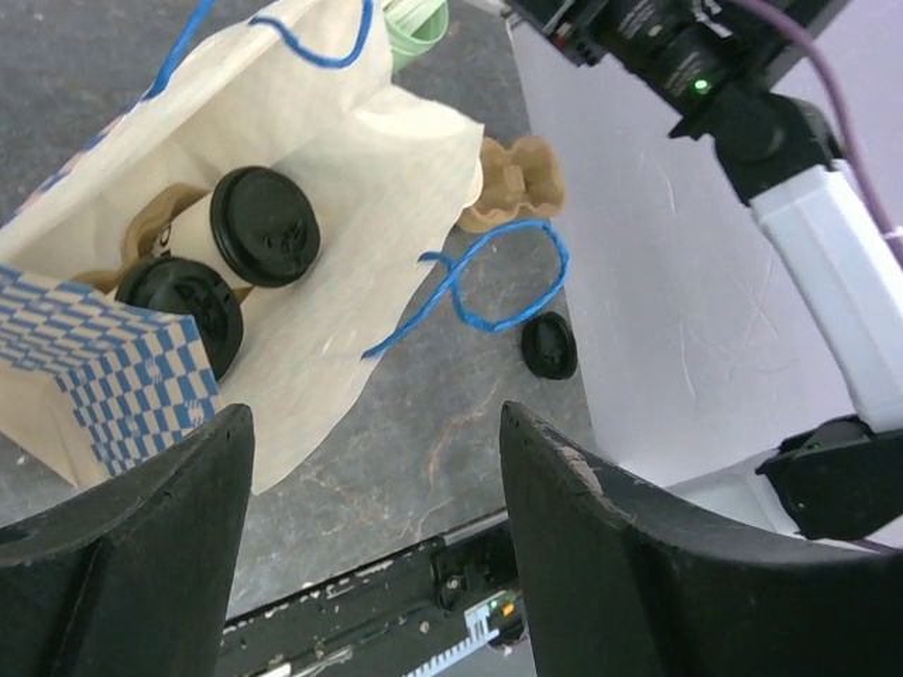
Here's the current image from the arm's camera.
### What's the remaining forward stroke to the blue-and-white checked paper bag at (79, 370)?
Still 4.5 in.

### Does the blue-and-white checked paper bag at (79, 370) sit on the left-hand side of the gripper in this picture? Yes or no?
yes

